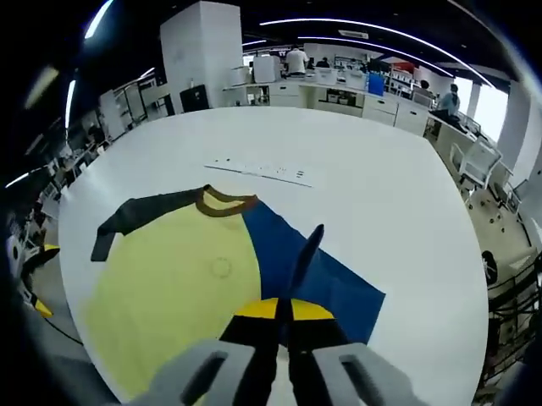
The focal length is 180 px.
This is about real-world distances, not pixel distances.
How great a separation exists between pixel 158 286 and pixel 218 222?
15.1 centimetres

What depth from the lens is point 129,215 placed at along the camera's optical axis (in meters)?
0.31

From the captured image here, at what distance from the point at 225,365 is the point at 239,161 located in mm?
448

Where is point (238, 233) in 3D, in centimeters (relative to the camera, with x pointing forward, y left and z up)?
(27.9, 6.7, -2.8)

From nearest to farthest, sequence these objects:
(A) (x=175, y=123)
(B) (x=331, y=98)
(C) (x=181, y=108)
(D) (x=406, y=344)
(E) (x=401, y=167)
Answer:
(D) (x=406, y=344) < (E) (x=401, y=167) < (A) (x=175, y=123) < (C) (x=181, y=108) < (B) (x=331, y=98)

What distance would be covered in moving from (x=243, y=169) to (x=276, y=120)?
0.38 metres

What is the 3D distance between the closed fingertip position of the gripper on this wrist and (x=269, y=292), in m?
0.10

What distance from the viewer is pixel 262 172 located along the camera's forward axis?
40.1 centimetres

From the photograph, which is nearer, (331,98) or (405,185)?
(405,185)

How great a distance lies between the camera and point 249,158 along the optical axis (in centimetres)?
44.8

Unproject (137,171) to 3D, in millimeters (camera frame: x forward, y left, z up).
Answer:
(485, 523, 167)

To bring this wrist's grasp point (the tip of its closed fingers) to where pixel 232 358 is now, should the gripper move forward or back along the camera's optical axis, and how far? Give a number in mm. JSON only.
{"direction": "back", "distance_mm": 79}

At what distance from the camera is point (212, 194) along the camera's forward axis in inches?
13.62

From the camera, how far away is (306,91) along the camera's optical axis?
76.92 inches

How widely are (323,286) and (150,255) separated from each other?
29.3cm

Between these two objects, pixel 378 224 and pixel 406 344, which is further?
pixel 378 224

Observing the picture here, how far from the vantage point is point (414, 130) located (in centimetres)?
146.1

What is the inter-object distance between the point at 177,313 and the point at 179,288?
0.04 meters

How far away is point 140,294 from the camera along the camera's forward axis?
0.20 m

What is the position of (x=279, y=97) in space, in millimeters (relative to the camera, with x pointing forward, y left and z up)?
(1866, 17, 1483)

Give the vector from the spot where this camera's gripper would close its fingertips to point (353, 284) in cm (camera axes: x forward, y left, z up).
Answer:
(8.7, -8.7, -3.7)

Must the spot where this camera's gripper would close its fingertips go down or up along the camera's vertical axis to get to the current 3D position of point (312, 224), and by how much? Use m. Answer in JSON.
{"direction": "up", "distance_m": 0.042}

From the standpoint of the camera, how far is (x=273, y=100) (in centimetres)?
190.4

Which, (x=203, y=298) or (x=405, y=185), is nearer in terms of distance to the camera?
(x=203, y=298)

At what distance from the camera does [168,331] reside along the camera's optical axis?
17.3 cm

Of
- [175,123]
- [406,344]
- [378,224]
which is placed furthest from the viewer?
[175,123]

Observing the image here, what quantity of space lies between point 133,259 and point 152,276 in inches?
2.93
